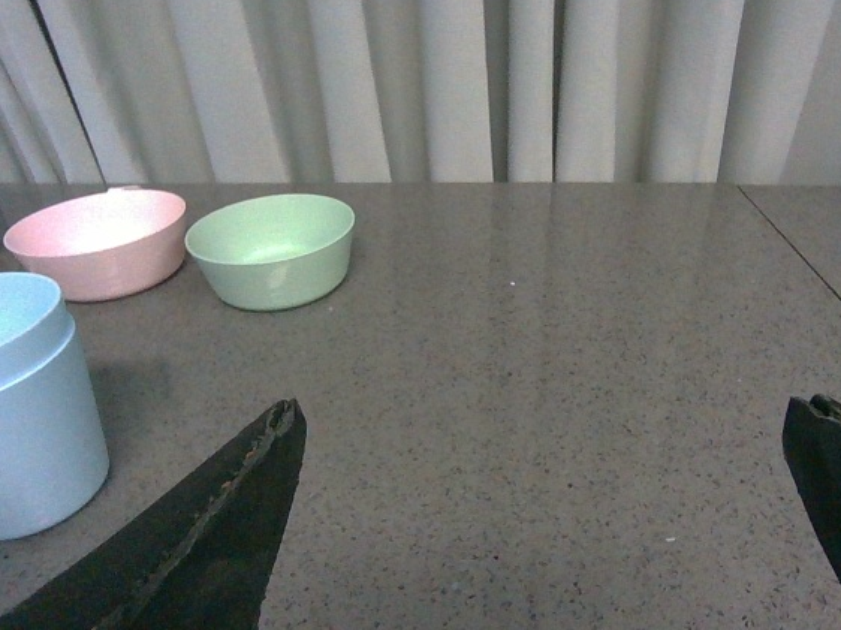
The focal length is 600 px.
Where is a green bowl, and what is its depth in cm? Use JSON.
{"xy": [297, 264], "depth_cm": 39.0}
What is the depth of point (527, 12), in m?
0.54
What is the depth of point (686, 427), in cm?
31.1
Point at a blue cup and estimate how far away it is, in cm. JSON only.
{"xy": [54, 464], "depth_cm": 24.9}
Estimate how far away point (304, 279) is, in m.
0.40
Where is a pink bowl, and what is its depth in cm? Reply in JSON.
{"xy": [108, 262], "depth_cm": 40.8}
